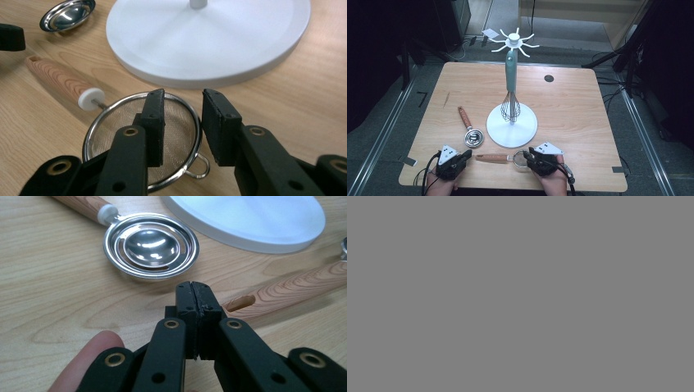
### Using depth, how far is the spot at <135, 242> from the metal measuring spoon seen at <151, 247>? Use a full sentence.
The segment joining the spot at <135, 242> and the metal measuring spoon seen at <151, 247> has a length of 0.5in.

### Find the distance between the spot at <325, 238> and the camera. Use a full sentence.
The spot at <325, 238> sits 8.2in from the camera.

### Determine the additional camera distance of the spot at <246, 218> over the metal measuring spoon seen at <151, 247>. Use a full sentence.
Depth-wise, the spot at <246, 218> exceeds the metal measuring spoon seen at <151, 247> by 1.9in.

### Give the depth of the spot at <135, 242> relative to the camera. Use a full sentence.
The distance from the camera to the spot at <135, 242> is 5.4in.

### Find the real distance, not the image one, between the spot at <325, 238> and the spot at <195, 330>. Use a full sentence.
The Euclidean distance from the spot at <325, 238> to the spot at <195, 330> measures 9.0in.

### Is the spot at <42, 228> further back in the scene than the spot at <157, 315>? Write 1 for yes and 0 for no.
1

